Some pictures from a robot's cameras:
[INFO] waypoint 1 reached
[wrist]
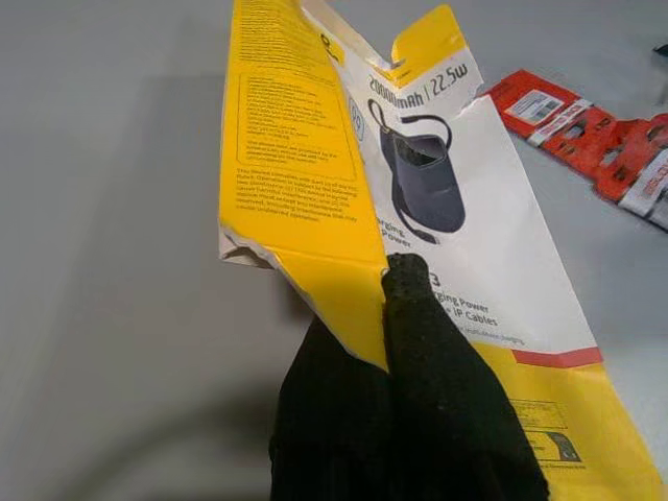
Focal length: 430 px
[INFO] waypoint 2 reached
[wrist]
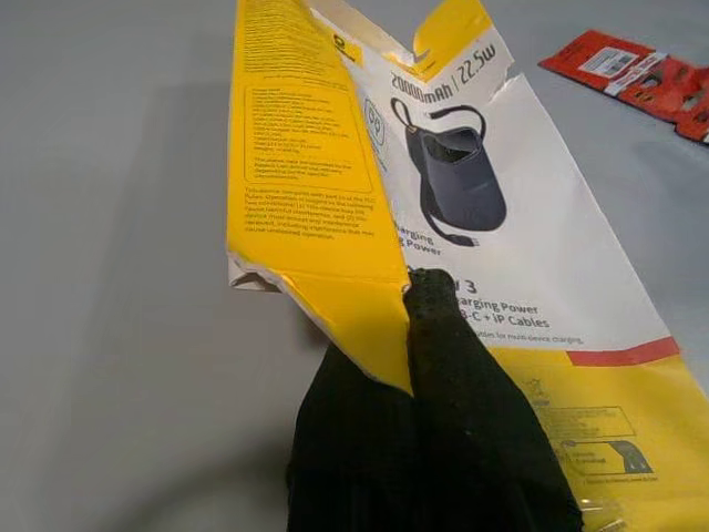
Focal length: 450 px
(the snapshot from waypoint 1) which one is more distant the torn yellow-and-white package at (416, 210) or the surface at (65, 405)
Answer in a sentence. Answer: Of the torn yellow-and-white package at (416, 210) and the surface at (65, 405), the camera is farther from the torn yellow-and-white package at (416, 210).
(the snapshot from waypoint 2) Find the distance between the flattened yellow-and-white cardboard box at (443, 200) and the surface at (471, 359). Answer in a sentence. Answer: The distance separating the flattened yellow-and-white cardboard box at (443, 200) and the surface at (471, 359) is roughly 0.096 meters.
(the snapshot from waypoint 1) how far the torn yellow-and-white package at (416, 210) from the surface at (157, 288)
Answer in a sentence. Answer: The straight-line distance between the torn yellow-and-white package at (416, 210) and the surface at (157, 288) is 0.094 meters.
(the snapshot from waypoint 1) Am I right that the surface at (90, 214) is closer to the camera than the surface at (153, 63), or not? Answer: yes
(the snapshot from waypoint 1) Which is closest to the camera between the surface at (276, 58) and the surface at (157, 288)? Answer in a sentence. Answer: Comparing the surface at (276, 58) with the surface at (157, 288), the nearer to the camera is the surface at (276, 58).
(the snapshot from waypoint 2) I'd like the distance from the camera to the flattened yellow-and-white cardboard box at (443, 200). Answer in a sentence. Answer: Relative to the camera, the flattened yellow-and-white cardboard box at (443, 200) sits at a depth of 0.157 meters.
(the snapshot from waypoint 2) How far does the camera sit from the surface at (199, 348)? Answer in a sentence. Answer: In camera coordinates, the surface at (199, 348) has a depth of 0.139 meters.
